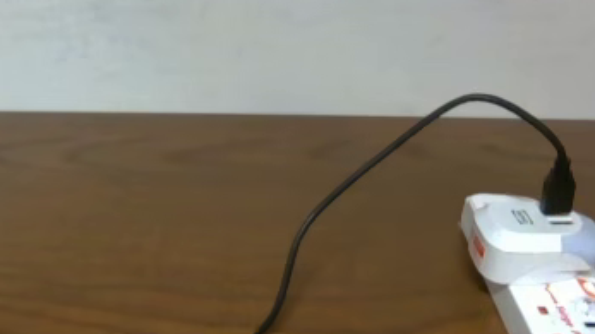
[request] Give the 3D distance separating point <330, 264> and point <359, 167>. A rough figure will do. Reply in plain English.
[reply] Estimated: 6 inches.
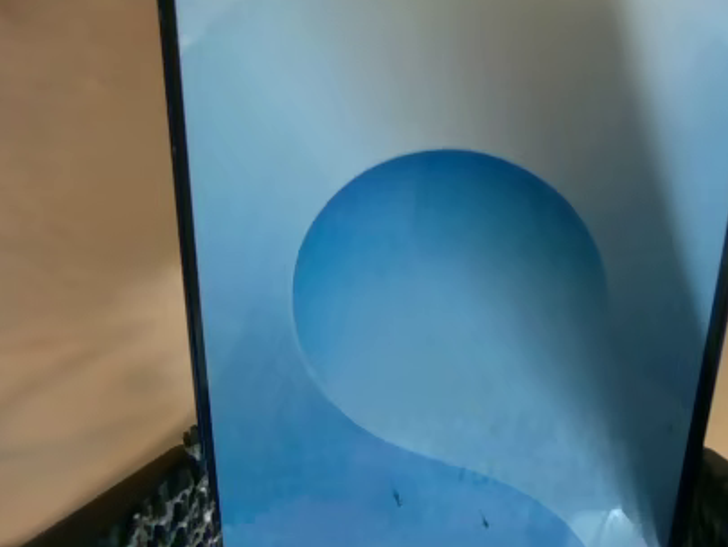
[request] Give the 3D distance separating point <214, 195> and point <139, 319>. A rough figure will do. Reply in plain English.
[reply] Estimated: 10 inches.
